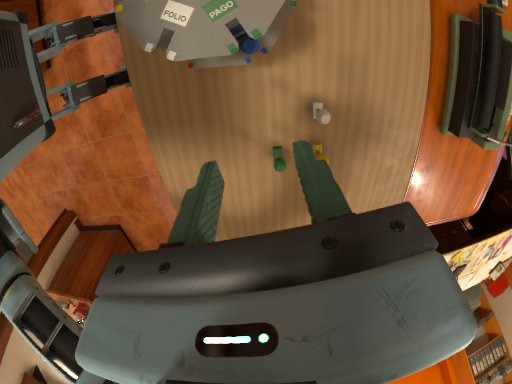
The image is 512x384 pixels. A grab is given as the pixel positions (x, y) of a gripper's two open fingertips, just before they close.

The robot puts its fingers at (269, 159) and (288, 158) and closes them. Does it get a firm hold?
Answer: Yes

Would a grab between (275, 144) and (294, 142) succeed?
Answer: No

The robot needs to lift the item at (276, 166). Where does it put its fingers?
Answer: [[275, 173], [283, 143]]

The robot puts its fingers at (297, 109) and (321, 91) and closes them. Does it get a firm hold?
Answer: No

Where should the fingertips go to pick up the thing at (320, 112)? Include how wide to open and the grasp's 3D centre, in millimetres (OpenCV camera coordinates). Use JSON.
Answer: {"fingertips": [[310, 120], [329, 104]], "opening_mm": 43, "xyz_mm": [110, -136, 365]}

